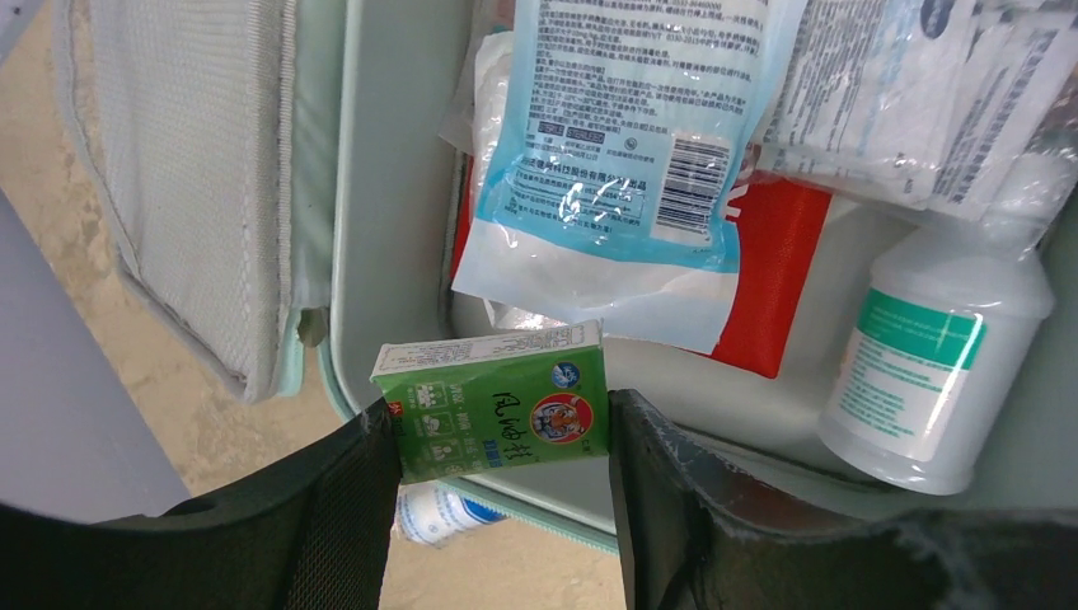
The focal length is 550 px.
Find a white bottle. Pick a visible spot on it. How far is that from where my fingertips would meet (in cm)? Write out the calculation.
Where the fingertips would meet: pixel (518, 402), depth: about 14.8 cm
White bottle: pixel (960, 301), depth: about 14.7 cm
Ahead = object depth - fingertip depth = 14.7 - 14.8 = -0.1 cm
Right of the fingertips: about 12.1 cm
Down from the fingertips: about -2.7 cm
Straight-line distance = sqrt(ahead^2 + right^2 + down^2) = sqrt((-0.1)^2 + 12.1^2 + (-2.7)^2) = 12.4 cm
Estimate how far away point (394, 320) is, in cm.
21.2
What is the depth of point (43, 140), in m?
0.33
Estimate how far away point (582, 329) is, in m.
0.13
